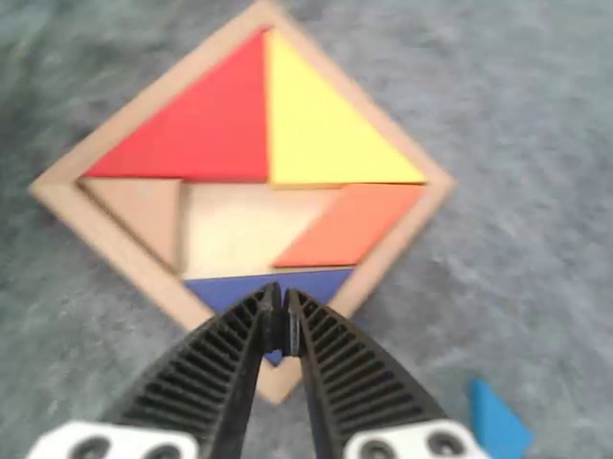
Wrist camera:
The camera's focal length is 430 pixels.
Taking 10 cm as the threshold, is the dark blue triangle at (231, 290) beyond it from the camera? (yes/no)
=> yes
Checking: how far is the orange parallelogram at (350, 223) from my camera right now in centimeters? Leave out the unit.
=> 18.2
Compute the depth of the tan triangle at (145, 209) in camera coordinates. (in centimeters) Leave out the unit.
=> 16.2
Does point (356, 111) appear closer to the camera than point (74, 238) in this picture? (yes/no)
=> no
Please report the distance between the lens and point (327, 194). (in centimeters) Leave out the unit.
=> 18.7
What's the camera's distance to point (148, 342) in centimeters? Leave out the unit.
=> 16.3
